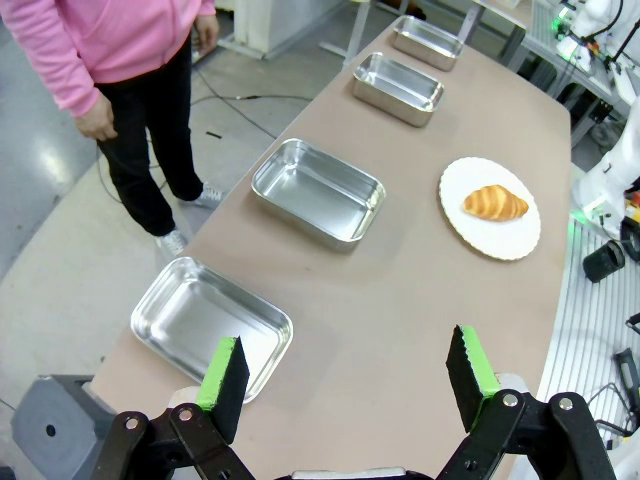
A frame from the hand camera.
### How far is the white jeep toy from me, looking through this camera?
I'd need a view that shows the white jeep toy, and this one doesn't.

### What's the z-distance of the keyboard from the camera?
I'd need a view that shows the keyboard, and this one doesn't.

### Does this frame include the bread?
Yep.

